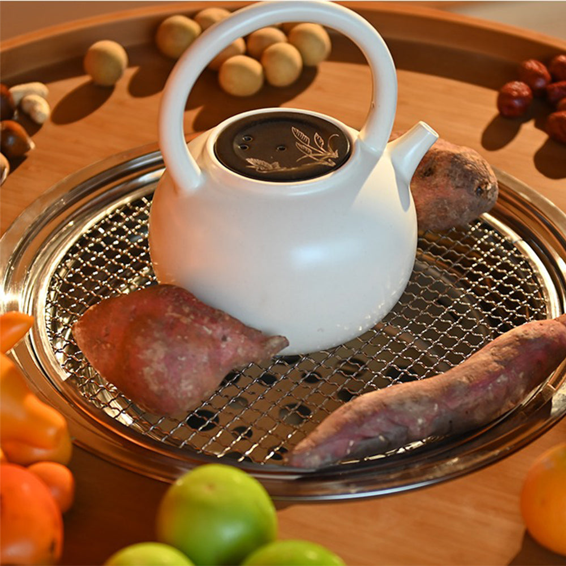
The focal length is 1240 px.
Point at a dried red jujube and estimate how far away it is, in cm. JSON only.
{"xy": [514, 99], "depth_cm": 83.1}
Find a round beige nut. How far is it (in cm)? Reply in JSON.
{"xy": [105, 62], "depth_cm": 85.2}
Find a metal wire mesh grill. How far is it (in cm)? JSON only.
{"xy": [307, 384], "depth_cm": 69.3}
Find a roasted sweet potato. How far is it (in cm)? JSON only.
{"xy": [167, 346], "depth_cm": 60.1}
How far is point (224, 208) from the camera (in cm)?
61.6
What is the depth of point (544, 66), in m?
0.865
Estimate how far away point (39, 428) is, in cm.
57.1
